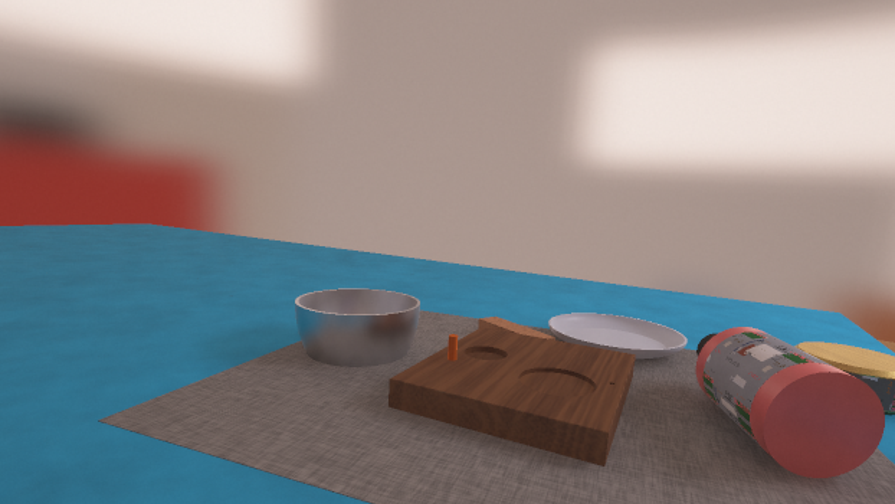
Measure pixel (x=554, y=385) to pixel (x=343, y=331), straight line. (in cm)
17
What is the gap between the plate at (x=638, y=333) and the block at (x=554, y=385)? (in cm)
2
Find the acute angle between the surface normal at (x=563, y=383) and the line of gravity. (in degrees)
0
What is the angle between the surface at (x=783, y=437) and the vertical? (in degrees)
0
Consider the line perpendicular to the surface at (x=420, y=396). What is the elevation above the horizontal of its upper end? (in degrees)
0
